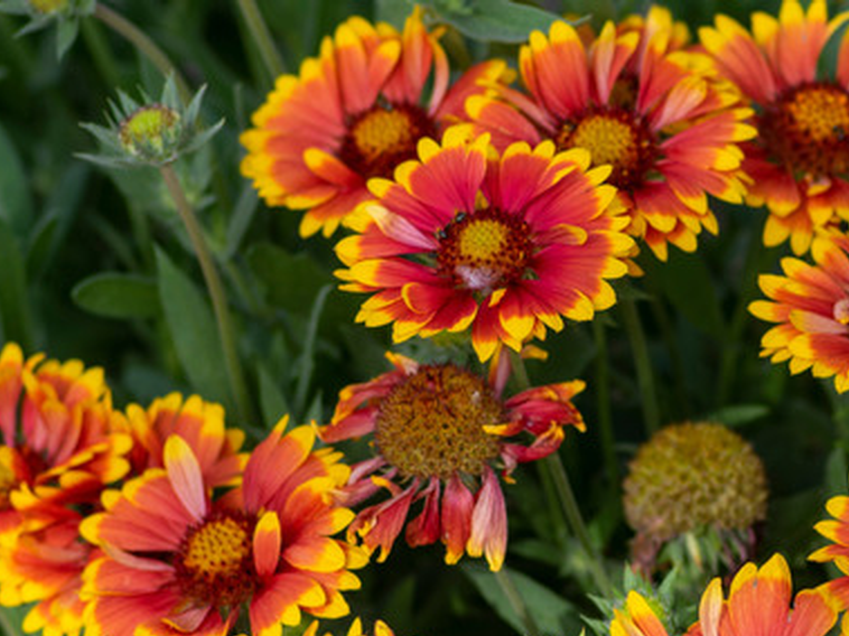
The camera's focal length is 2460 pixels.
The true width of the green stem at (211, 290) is 0.1 in.
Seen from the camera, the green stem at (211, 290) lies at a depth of 20.8 in.
